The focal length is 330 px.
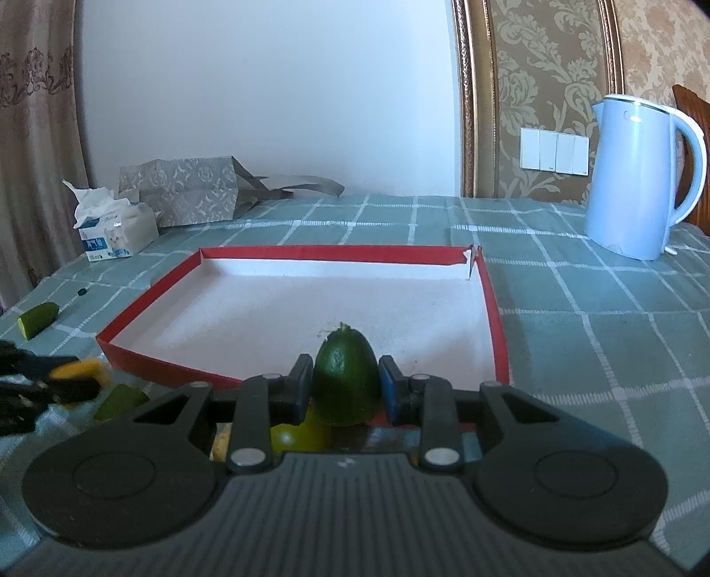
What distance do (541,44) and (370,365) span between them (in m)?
0.741

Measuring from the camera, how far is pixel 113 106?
792 mm

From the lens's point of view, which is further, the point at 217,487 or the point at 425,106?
the point at 425,106

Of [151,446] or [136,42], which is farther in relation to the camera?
[136,42]

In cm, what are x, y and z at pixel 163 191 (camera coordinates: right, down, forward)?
(-34.5, -17.2, 54.9)

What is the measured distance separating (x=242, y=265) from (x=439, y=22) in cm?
68.8

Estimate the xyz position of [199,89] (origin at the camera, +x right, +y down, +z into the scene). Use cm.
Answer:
(-40.1, -52.8, 73.6)

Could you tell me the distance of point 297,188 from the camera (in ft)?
2.164

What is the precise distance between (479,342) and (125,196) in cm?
61.0

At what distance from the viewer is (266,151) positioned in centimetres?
79.2

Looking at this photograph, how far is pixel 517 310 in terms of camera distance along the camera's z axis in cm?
27.4

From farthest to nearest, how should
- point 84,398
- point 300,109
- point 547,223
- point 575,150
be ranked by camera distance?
point 300,109, point 575,150, point 547,223, point 84,398

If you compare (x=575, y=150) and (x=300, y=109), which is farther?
(x=300, y=109)

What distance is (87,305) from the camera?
1.131ft

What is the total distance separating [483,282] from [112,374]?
33.4 cm

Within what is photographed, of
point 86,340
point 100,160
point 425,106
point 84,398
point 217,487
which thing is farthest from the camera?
point 100,160

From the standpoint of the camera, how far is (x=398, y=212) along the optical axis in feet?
1.728

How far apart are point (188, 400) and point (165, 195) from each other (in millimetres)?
594

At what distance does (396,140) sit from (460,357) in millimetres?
625

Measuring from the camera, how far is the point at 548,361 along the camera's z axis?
212 millimetres

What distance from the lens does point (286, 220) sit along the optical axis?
532mm

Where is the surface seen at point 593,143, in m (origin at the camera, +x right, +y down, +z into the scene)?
(0.550, -0.305, 0.529)

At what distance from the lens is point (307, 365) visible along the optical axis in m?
0.121
